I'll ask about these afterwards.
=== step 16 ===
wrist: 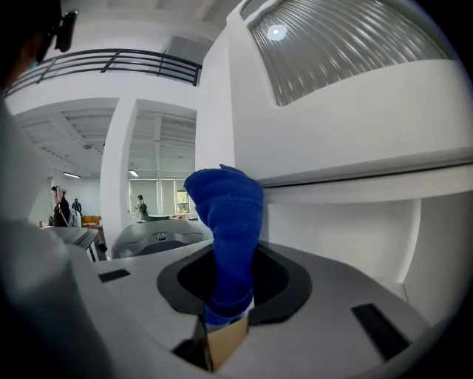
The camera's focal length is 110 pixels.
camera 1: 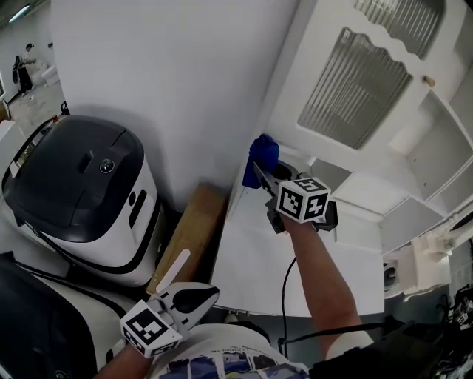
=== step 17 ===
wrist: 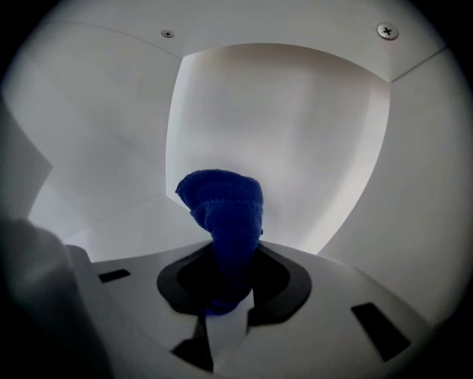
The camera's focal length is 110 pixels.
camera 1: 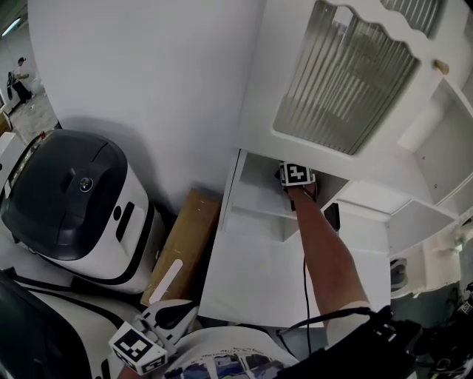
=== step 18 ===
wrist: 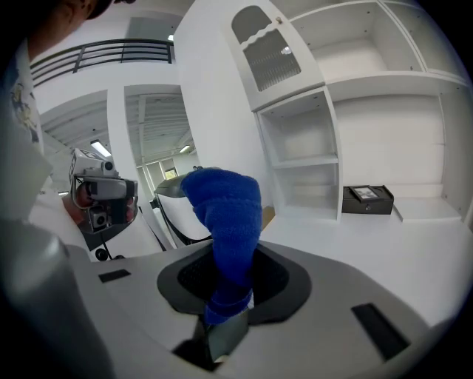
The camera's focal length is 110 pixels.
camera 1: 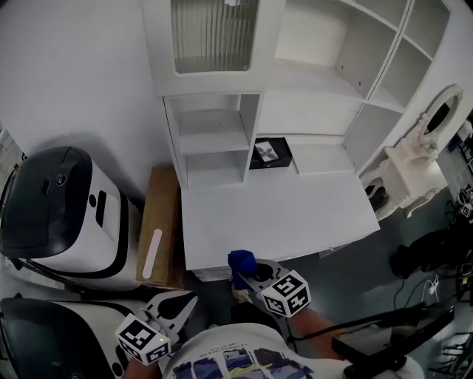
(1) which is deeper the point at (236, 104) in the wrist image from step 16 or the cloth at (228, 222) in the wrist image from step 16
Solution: the point at (236, 104) in the wrist image from step 16
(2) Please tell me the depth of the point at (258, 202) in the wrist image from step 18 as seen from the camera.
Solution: 9.1 centimetres
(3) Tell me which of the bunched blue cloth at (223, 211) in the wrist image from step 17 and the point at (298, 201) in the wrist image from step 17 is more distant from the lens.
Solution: the point at (298, 201) in the wrist image from step 17
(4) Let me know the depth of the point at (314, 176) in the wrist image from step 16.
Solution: 6.5 centimetres
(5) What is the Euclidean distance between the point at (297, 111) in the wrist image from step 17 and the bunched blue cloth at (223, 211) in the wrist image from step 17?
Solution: 11.9 centimetres
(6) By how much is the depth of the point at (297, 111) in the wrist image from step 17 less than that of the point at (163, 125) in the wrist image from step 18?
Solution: 239.4 centimetres
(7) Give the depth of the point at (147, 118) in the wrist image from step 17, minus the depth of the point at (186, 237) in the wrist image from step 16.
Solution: -35.8 centimetres
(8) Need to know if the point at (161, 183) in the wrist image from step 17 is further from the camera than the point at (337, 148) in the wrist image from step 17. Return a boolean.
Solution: true
